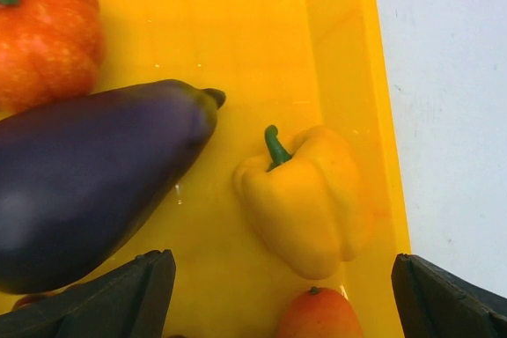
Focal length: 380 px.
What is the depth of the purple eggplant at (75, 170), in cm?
16.0
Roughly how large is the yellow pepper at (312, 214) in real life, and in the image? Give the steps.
True span: about 9.3 cm
Edge pixels: (272, 125), (337, 269)
Span in the image = sqrt((337 - 272)^2 + (269 - 125)^2) = 158 px
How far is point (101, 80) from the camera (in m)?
0.219
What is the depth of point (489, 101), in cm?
34.7
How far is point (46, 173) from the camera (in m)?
0.149
